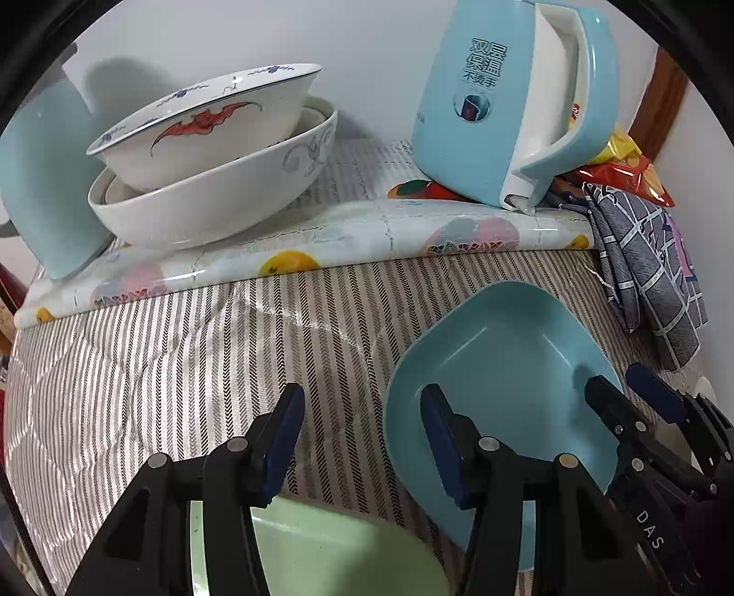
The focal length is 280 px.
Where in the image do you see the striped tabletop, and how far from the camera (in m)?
(152, 376), 0.134 m

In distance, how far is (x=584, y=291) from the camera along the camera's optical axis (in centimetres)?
19.0

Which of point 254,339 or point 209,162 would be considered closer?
point 209,162

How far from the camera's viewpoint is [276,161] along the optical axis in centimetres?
12.0

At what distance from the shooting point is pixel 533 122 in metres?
0.13

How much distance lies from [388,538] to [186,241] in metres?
0.18

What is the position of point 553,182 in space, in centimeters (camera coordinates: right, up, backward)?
(21.3, 15.3, -23.3)

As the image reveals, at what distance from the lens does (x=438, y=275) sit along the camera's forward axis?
0.18m

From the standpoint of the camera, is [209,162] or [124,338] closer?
[209,162]

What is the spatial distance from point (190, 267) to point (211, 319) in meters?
0.04

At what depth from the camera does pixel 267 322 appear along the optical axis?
158 mm

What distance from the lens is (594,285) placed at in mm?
195

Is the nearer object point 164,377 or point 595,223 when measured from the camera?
point 164,377

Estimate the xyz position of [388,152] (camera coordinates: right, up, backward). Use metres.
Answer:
(0.027, 0.177, -0.260)

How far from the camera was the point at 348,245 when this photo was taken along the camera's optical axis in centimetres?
16.4

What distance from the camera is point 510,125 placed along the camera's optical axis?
5.77 inches

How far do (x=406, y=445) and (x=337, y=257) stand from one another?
0.11 metres

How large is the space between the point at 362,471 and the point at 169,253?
0.18 metres
